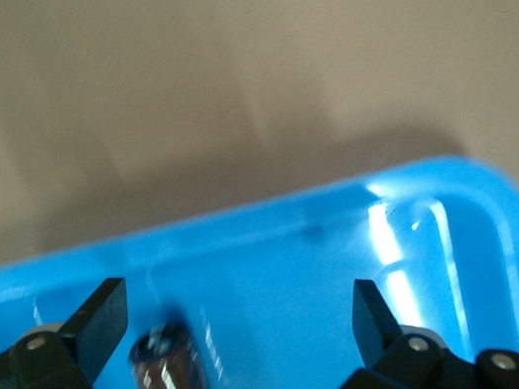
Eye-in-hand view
- L/R of the electrolytic capacitor seen at (165,358) w.r.t. gripper: Left
- Hand cam up/down from the gripper axis for the electrolytic capacitor seen at (165,358): Down
- camera range to the electrolytic capacitor seen at (165,358): 17 centimetres
